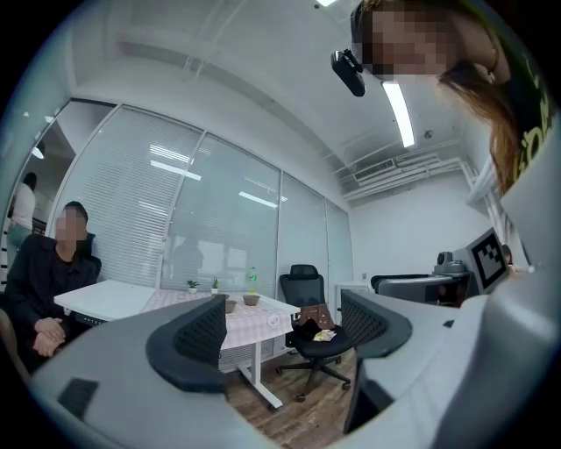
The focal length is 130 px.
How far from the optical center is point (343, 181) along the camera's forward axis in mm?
3424

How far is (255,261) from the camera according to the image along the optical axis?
1315mm

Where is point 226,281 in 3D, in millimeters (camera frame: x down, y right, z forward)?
(508, -515, 1078)

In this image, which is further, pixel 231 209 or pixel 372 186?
pixel 372 186

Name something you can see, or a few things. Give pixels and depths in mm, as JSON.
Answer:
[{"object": "bowls", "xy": [251, 300], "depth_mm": 749}]

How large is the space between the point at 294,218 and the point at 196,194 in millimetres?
1229

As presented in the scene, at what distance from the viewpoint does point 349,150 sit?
8.445ft

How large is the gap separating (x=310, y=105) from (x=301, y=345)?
123.29 inches

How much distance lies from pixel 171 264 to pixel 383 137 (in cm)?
390.8

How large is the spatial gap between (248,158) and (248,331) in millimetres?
1704

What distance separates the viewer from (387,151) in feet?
7.782

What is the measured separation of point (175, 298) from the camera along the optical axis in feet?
1.960

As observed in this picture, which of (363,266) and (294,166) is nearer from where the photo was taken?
(294,166)

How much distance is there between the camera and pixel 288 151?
211.1 cm

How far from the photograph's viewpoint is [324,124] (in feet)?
6.835

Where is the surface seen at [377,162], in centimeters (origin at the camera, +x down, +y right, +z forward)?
(-157.7, 237.0, 274.4)

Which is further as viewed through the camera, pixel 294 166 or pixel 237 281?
pixel 294 166

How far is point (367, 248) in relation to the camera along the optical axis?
2771 mm
